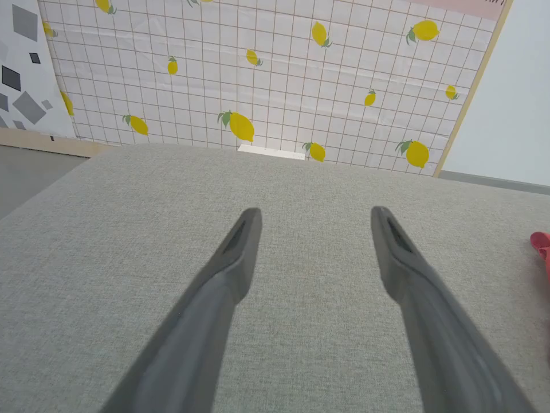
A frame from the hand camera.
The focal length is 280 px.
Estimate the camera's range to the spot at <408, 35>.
0.723 m
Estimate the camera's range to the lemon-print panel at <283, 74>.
0.830 m
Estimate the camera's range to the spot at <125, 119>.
0.985 m
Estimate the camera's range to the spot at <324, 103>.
0.861 m
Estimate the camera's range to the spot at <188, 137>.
0.993 m
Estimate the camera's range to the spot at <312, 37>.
0.763 m
